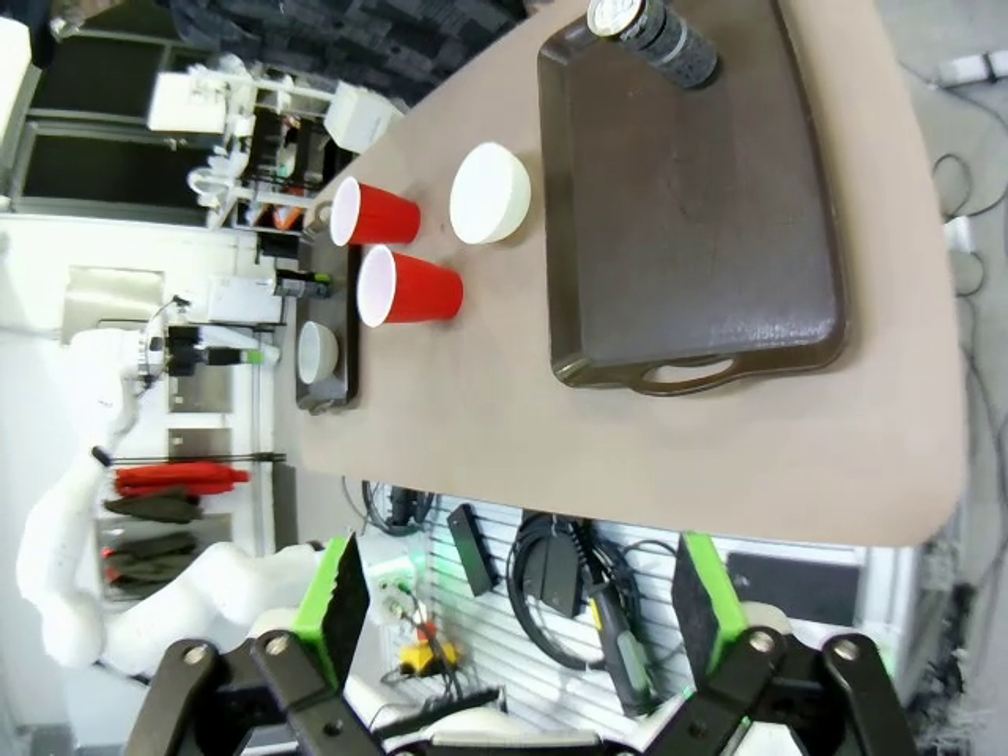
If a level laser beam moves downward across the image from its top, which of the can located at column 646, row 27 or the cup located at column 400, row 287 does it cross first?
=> the can
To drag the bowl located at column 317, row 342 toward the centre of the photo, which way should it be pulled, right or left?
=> right
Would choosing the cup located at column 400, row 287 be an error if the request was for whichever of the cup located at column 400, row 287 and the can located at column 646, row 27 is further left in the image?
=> no
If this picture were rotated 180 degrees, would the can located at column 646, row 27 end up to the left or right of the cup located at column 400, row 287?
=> left
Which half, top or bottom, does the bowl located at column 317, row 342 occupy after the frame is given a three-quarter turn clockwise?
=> bottom
